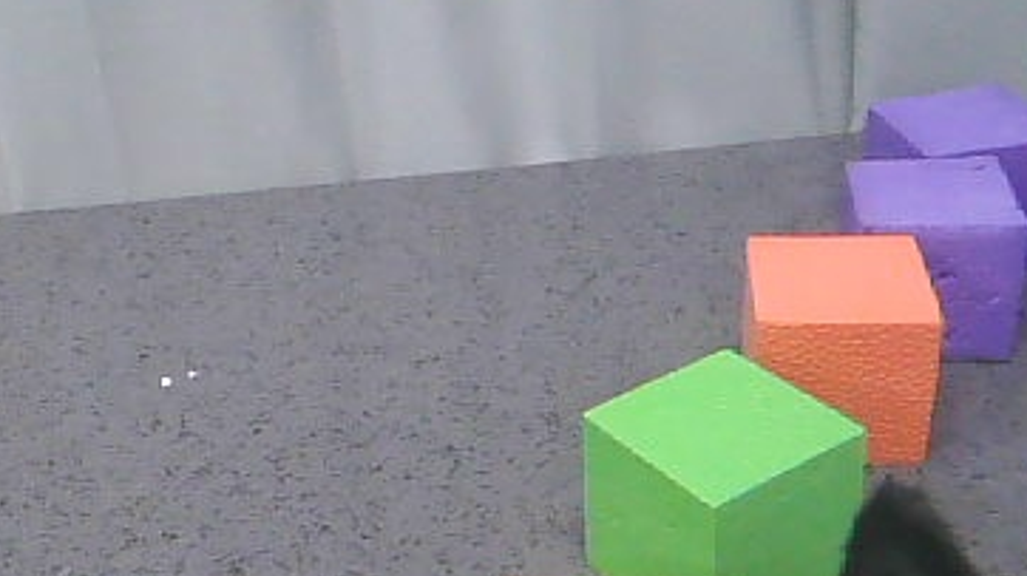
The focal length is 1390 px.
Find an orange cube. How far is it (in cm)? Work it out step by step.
Pixel: (844, 307)
Endpoints: (744, 350), (940, 350)
Apparent span = 940 - 744 = 196 px
Physical span: about 6.3 cm
Depth = focal length * physical span / apparent span = 1390 * 6.3 / 196 = 44.7 cm
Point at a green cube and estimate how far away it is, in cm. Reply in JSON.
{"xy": [722, 472], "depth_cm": 40.2}
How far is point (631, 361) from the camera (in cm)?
56.9
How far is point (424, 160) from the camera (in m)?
0.742
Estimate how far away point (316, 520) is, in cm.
50.3
